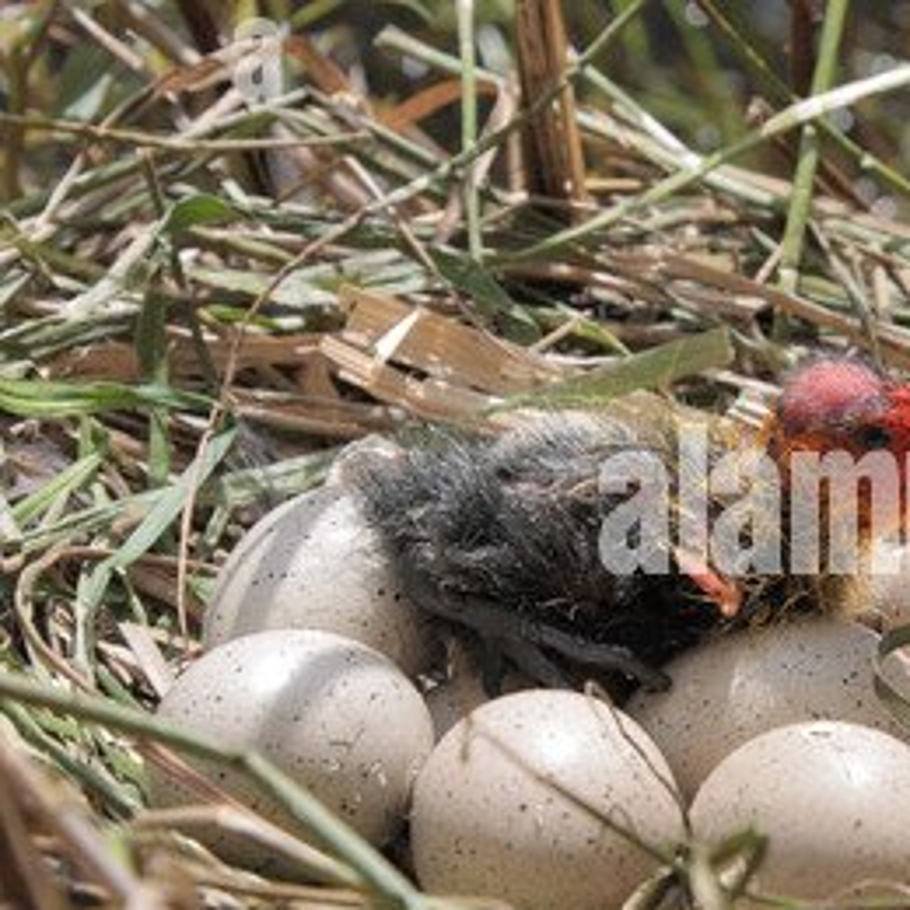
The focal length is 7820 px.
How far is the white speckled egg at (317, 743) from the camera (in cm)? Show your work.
Edges: (146, 765), (422, 763)
Actual size ≈ 3.8 cm
Apparent size = √((422 − 146)² + (765 − 763)²) = 276 px
Distance from the camera = focal length × actual size / apparent size = 7820 × 3.8 / 276 = 107.7 cm
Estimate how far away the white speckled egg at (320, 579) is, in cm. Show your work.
Edges: (202, 641), (436, 643)
Actual size ≈ 3.3 cm
Apparent size = √((436 − 202)² + (643 − 641)²) = 234 px
Distance from the camera = focal length × actual size / apparent size = 7820 × 3.3 / 234 = 110.3 cm
